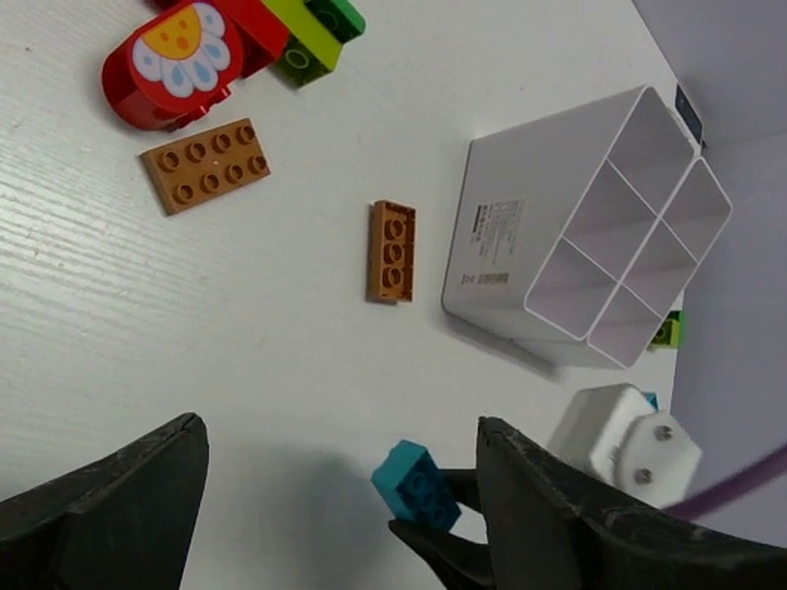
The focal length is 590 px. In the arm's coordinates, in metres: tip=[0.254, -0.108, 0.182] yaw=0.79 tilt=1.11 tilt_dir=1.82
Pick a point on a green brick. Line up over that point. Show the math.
Green brick: pixel (339, 26)
Where the gripper would land: (86, 399)
Gap right in the picture ≈ 0.115 m
Gap up in the picture ≈ 0.198 m
Picture right, in the arm's axes = (cos(yaw), sin(yaw)) = (cos(0.79), sin(0.79)) = (0.704, 0.710)
Picture up, in the arm's axes = (-sin(yaw), cos(yaw)) = (-0.710, 0.704)
Move = gap right × picture right + gap up × picture up = 0.115 × (0.704, 0.710) + 0.198 × (-0.710, 0.704) = (-0.060, 0.221) m
Goal = tip + move = (0.254, -0.108) + (-0.060, 0.221) = (0.194, 0.113) m
Length of the move = √((-0.060)² + 0.221²) = 0.229 m
Lined up to begin with (within 0.02 m)? 0.229 ≥ 0.02, so no
